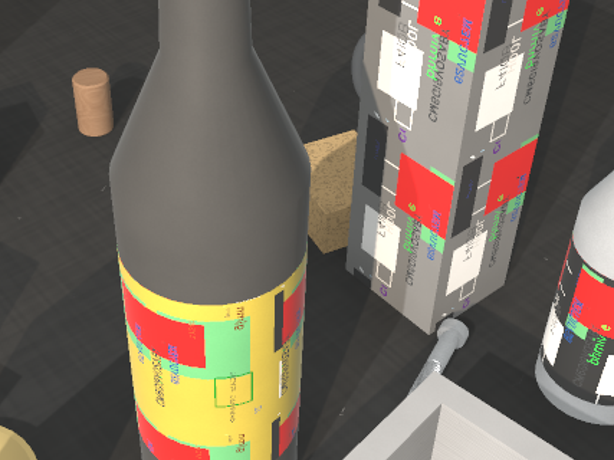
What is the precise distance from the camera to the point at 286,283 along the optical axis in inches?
14.78

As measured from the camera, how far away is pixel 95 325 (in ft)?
1.814

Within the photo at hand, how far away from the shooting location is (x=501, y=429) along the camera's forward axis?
1.381ft

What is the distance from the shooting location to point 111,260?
59.3 centimetres

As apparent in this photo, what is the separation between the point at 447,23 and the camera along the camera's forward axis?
1.451ft

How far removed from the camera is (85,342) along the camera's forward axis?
0.543 m

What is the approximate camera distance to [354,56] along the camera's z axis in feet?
2.155

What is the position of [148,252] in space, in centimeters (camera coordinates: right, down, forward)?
(-5.7, 0.8, 35.2)

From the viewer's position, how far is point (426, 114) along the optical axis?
18.88 inches

